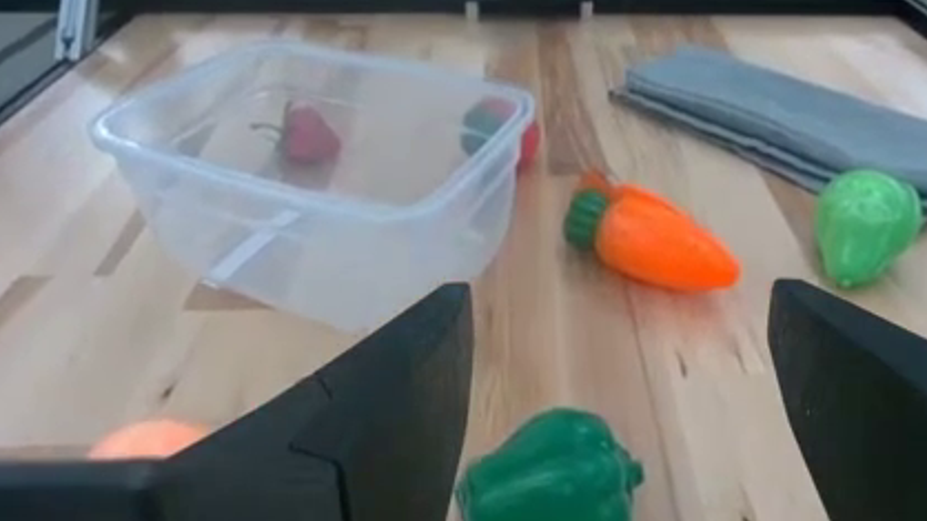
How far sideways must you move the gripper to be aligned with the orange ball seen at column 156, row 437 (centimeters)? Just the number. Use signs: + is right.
-13.4
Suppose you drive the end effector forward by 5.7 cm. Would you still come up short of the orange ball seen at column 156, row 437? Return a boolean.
true
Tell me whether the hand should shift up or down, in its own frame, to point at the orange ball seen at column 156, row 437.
down
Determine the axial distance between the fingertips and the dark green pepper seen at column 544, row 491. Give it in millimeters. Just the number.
75
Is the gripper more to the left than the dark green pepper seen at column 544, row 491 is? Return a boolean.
false
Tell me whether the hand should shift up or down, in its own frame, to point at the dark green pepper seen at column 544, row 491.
down
